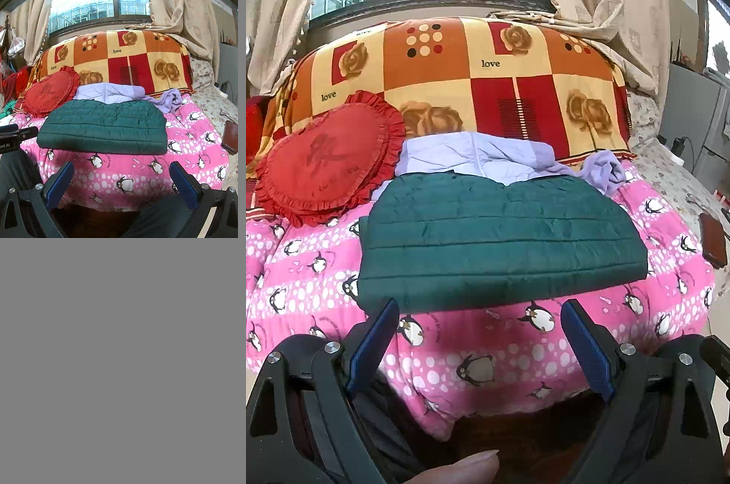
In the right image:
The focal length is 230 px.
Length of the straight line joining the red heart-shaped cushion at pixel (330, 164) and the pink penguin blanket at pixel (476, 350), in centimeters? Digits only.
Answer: 50.8
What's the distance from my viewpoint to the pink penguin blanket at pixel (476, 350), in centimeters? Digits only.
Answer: 25.3
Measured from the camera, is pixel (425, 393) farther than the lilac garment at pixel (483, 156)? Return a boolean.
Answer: False
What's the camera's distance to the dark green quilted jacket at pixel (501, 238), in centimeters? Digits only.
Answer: 30.6
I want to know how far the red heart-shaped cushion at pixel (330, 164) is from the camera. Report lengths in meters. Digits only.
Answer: 0.428
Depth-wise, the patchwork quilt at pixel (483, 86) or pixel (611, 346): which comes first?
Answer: pixel (611, 346)
